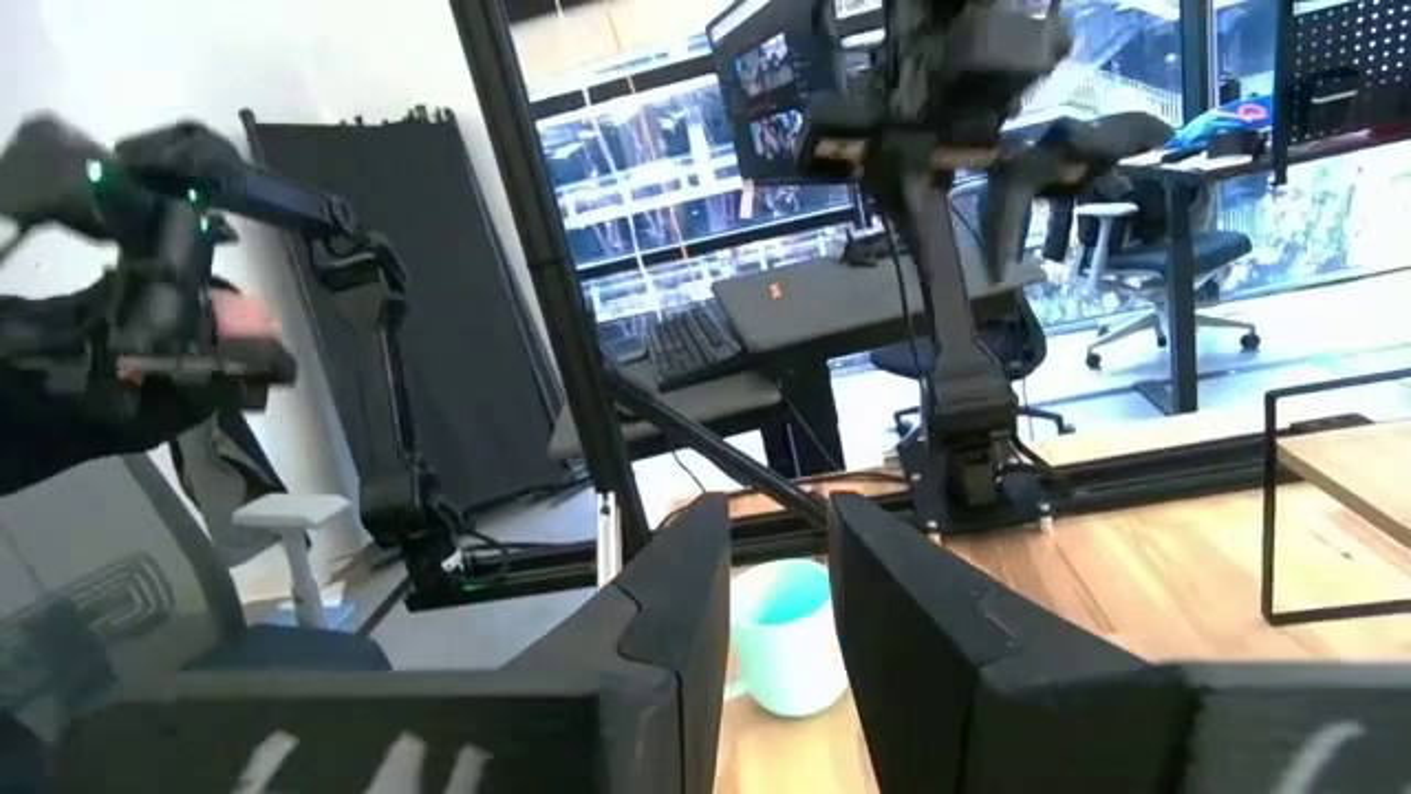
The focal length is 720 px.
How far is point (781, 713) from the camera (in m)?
0.542
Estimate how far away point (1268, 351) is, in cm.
304.2
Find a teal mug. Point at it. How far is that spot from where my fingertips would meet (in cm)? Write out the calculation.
Where the fingertips would meet: at (790, 522), depth ≈ 10.9 cm
Teal mug: at (790, 673), depth ≈ 52.0 cm
Forward = object depth - fingertip depth = 52.0 - 10.9 = 41.1 cm
Right of the fingertips ≈ 4.0 cm
Down from the fingertips ≈ 18.0 cm
Straight-line distance = sqrt(forward^2 + right^2 + down^2) = sqrt(41.1^2 + 4.0^2 + 18.0^2) = 45.0 cm
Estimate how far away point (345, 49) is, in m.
3.313
